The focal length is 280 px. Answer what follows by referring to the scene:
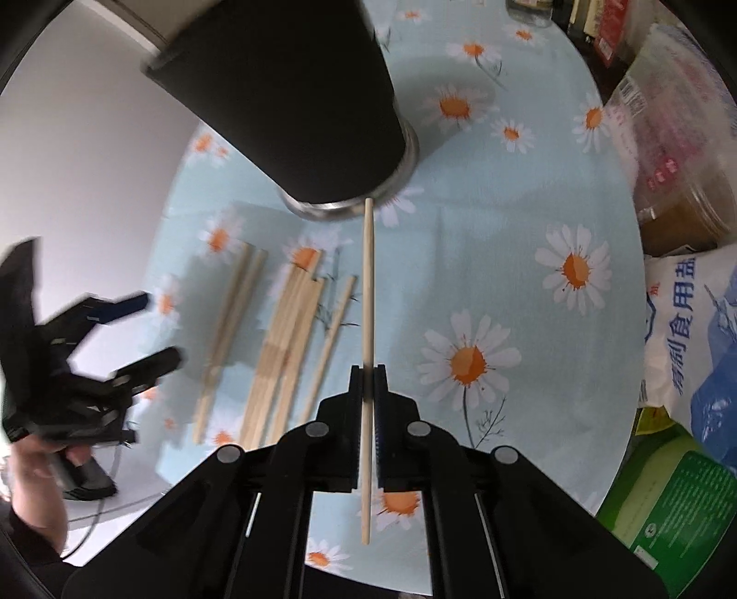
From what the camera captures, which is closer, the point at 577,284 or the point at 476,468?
the point at 476,468

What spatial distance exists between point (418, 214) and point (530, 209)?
0.080 metres

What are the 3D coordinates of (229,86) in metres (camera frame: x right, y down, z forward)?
(-0.054, -0.087, 0.077)

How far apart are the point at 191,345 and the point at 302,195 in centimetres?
16.9

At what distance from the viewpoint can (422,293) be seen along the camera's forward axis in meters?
0.176

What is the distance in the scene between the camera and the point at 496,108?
176 millimetres

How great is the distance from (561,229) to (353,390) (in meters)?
0.169

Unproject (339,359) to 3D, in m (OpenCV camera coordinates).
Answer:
(-0.018, 0.036, 0.185)

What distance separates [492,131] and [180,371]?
1.139 feet

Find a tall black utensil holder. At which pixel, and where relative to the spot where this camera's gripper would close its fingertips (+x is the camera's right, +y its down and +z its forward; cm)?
(295,102), offset (-3.1, -12.4, -3.4)

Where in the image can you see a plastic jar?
(677, 152)

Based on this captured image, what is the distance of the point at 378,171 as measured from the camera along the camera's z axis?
0.171 m

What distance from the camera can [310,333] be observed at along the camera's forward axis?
193mm

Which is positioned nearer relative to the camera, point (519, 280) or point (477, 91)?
point (519, 280)

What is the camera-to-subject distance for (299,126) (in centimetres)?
11.1

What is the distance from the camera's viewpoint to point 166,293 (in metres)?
0.245

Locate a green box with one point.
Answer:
(677, 498)

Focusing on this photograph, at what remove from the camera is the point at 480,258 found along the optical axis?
0.168 metres

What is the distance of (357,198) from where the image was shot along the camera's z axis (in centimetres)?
18.7

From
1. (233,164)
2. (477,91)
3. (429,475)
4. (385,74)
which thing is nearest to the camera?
(429,475)
